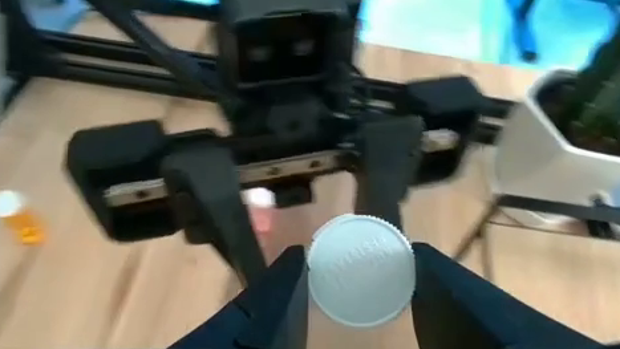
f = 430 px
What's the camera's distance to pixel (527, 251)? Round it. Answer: Around 31 cm.
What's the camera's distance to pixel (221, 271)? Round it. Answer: Around 43 cm.
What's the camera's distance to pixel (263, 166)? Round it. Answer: Around 18 cm.
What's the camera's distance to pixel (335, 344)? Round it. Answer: Around 40 cm.
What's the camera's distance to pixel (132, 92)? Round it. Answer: Around 58 cm.
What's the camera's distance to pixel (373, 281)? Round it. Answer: Around 10 cm.
